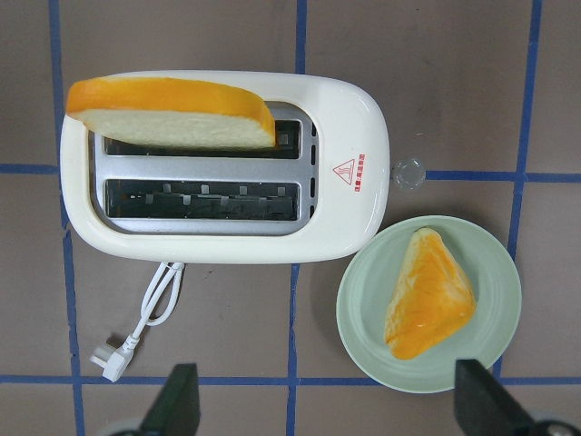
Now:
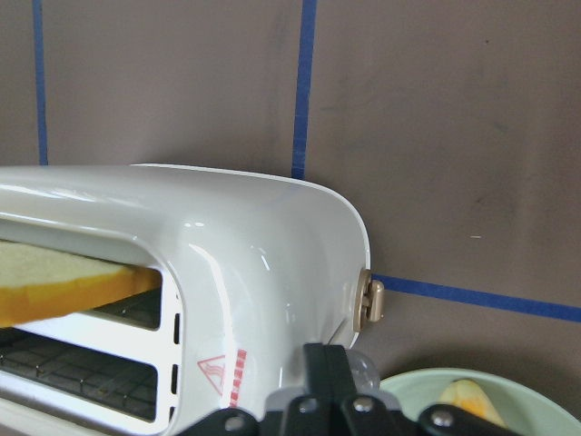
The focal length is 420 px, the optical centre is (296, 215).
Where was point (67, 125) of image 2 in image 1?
[85, 74]
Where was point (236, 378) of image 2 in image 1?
[359, 171]
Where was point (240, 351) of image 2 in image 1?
[360, 155]
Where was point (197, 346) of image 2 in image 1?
[332, 159]
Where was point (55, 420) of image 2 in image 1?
[221, 238]
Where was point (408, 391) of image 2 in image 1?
[387, 245]
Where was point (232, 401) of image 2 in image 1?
[357, 186]
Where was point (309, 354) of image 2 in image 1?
on the gripper
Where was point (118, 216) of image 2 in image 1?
[274, 86]
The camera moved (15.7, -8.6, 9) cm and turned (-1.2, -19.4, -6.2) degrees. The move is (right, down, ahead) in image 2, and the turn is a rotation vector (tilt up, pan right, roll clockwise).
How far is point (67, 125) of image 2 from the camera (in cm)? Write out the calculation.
Same point in image 1: (85, 74)
Lens distortion: small
Without the rotation = (85, 74) rotated by (1.2, 19.4, 6.2) degrees = (256, 65)
Disparity in x = 256 - 67 = 189 px
Pixels from centre = 256 - 296 = -40 px
Depth = (focal length * move right - pixels from centre * move ahead) / disparity = (420 * 15.7 - (-40) * 9) / 189 = (6594 - (-360)) / 189 = 6954 / 189 = 36.8 cm
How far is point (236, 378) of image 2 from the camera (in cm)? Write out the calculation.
Same point in image 1: (359, 171)
Lens distortion: small
Without the rotation = (359, 171) rotated by (1.2, 19.4, 6.2) degrees = (525, 172)
Disparity in x = 525 - 236 = 289 px
Pixels from centre = 525 - 296 = 229 px
Depth = (focal length * move right - pixels from centre * move ahead) / disparity = (420 * 15.7 - 229 * 9) / 289 = (6594 - 2061) / 289 = 4533 / 289 = 15.7 cm
